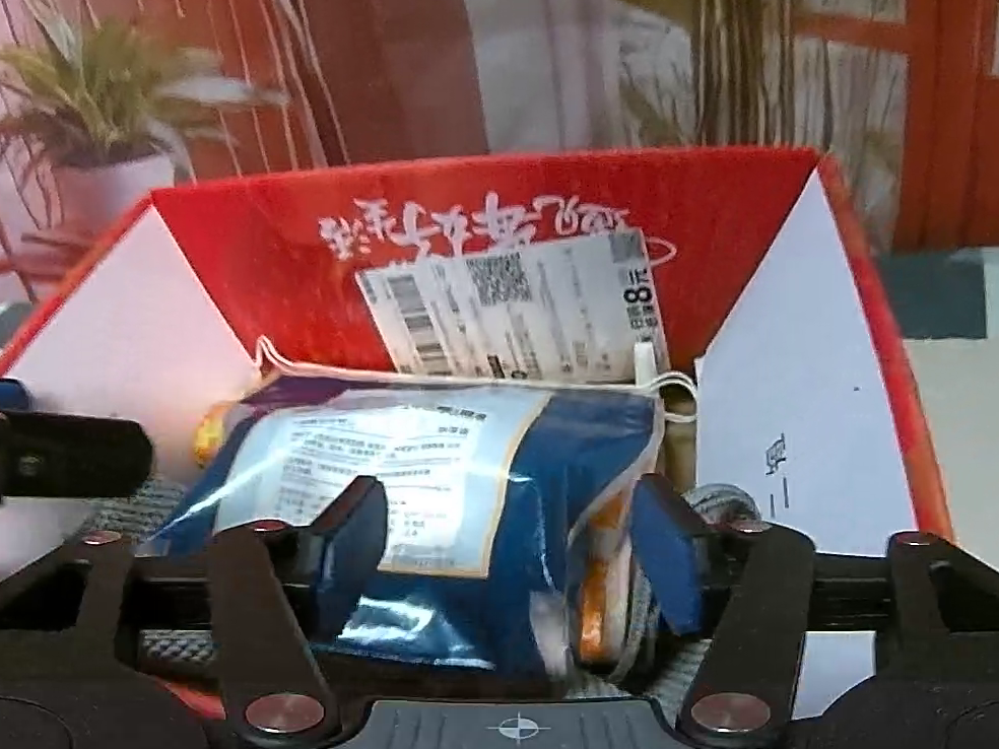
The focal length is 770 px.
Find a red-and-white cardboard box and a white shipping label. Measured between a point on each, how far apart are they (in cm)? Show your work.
Red-and-white cardboard box: pixel (774, 305), depth: about 26.0 cm
White shipping label: pixel (558, 311), depth: about 31.3 cm
Gap in the image plane: about 7.4 cm
Depth gap = 31.3 - 26.0 = 5.3 cm
Straight-line distance = sqrt(gap in the image plane^2 + depth gap^2) = sqrt(7.4^2 + 5.3^2) = 9.1 cm
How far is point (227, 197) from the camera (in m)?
0.318
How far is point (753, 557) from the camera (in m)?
0.086
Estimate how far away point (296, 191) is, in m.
0.309
